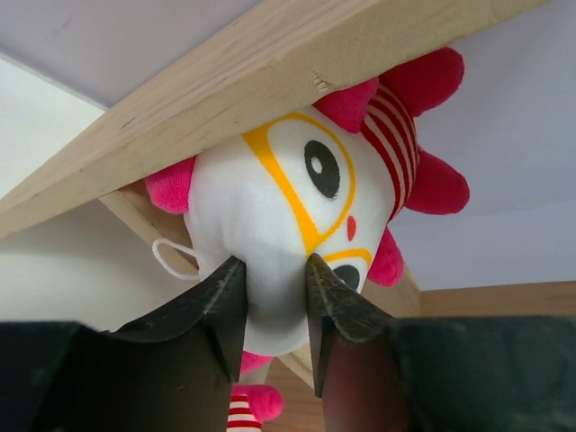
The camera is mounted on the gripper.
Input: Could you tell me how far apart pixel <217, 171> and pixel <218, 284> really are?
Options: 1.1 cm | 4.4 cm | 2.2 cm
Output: 4.4 cm
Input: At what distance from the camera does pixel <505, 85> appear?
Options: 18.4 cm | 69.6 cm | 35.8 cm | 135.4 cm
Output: 35.8 cm
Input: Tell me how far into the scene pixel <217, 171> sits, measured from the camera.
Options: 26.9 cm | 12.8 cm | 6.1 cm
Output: 12.8 cm
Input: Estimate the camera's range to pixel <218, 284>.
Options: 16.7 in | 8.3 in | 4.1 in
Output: 4.1 in
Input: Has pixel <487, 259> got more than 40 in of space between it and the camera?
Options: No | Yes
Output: No
